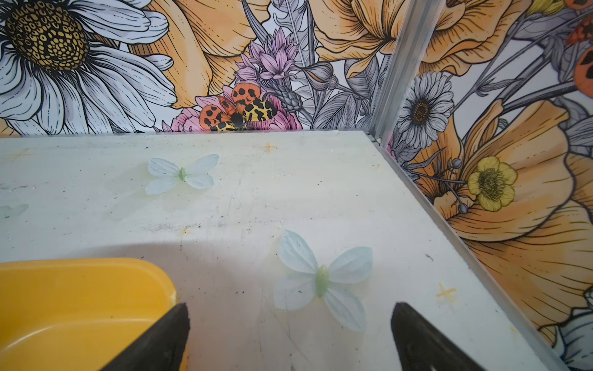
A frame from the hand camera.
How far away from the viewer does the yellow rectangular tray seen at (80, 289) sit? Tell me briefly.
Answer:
Close to 14 cm.
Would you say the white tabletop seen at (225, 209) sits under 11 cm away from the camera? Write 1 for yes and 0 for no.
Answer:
0
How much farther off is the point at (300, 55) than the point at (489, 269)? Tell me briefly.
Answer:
Around 9 cm, I think.
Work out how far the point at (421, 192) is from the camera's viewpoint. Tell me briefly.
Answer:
About 38 cm.
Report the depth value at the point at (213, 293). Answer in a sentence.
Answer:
It's 19 cm away.
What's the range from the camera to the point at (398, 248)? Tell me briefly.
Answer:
Somewhere near 24 cm.
